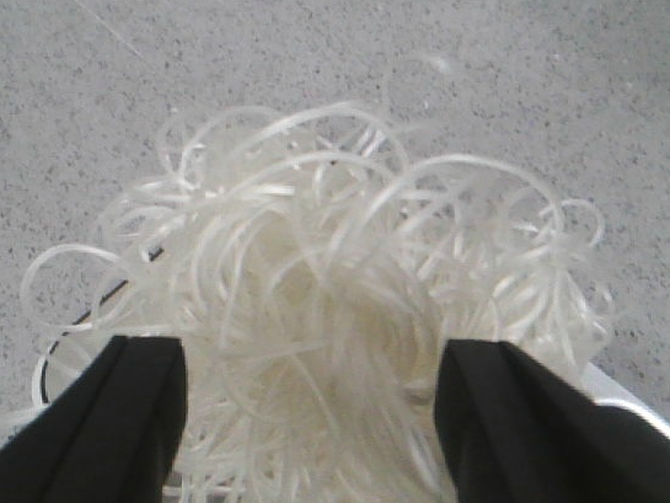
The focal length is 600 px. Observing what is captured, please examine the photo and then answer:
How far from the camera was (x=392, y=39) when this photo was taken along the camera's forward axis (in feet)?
1.031

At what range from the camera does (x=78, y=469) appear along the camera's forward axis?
76mm

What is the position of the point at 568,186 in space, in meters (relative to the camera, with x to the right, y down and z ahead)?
(0.105, -0.029, 0.275)

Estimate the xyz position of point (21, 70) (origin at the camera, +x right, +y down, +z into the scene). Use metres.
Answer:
(-0.163, -0.094, 0.308)

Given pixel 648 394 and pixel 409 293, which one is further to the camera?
pixel 648 394

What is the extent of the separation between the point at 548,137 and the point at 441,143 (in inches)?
1.96

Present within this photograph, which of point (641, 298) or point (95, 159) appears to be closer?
point (641, 298)

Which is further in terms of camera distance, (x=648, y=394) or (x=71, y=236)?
(x=71, y=236)

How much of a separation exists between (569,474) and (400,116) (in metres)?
0.232

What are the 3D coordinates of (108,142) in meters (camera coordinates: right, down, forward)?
(-0.110, -0.053, 0.288)

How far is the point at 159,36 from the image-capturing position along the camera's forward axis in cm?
31.7

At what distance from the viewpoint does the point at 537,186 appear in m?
0.272

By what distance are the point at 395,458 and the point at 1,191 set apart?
0.765ft

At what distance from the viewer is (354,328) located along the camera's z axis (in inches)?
5.61

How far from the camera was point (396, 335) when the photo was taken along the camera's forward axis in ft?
0.472

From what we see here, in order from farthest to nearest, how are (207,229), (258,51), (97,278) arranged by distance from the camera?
(258,51) > (97,278) > (207,229)

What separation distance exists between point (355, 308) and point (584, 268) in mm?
150

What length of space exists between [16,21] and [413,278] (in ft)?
0.958

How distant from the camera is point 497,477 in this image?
8.3 centimetres

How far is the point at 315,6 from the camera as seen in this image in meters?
0.325

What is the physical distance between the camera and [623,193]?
0.897ft

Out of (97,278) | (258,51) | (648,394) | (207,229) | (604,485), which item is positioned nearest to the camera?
(604,485)

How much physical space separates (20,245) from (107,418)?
21.0 cm
